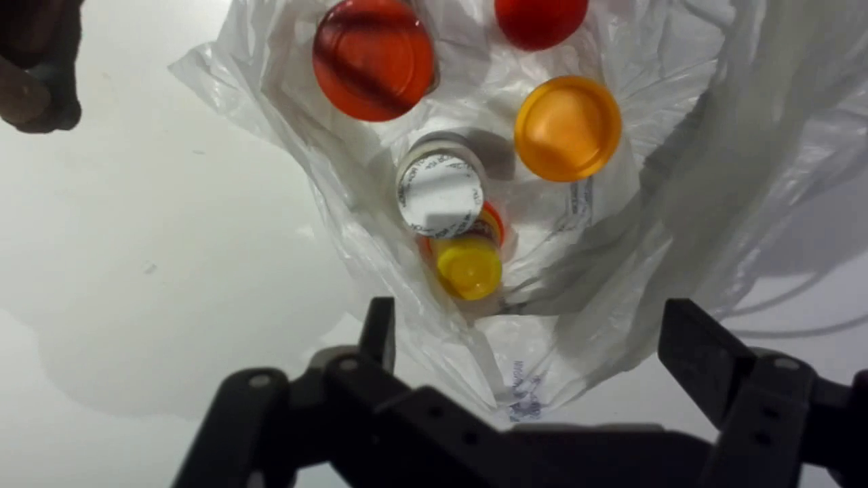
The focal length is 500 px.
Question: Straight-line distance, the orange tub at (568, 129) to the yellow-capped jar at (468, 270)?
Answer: 92 mm or so.

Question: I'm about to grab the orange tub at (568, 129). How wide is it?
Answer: It's about 51 mm across.

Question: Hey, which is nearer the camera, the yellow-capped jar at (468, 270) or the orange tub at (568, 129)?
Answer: The orange tub, by the look of it.

